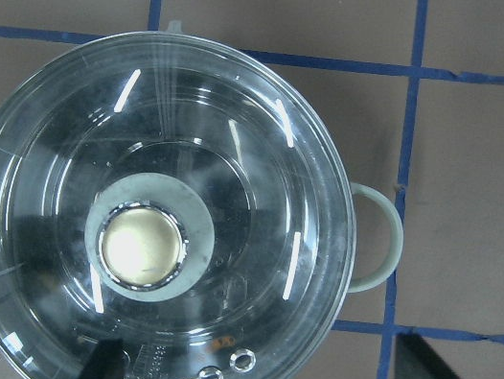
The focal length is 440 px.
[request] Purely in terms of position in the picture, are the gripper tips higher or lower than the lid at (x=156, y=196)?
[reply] lower
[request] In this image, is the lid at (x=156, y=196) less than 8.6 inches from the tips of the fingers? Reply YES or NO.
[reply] YES
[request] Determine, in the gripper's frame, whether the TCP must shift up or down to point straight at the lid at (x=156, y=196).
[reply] up
